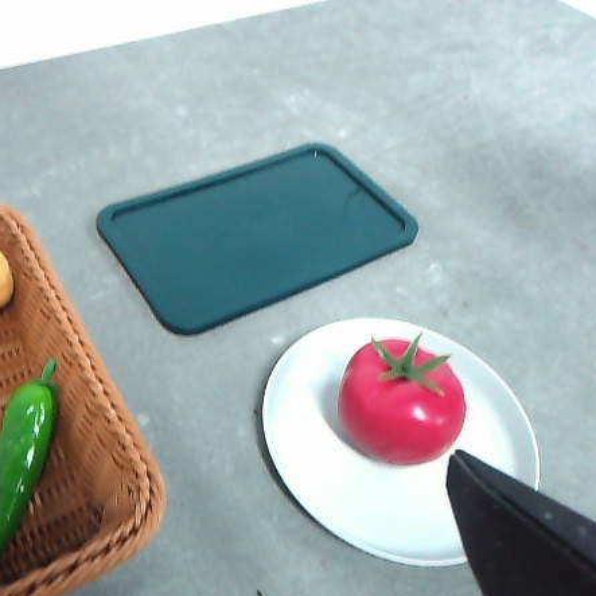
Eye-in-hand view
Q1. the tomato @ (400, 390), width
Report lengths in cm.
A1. Just about 7.8 centimeters.

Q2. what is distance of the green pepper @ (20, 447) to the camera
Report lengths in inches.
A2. Roughly 14.3 inches.

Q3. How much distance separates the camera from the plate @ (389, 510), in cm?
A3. Around 39.6 centimeters.

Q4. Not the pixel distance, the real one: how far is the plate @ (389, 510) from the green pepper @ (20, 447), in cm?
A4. approx 23.4 centimeters

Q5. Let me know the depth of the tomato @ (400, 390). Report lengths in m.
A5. That's 0.381 meters.

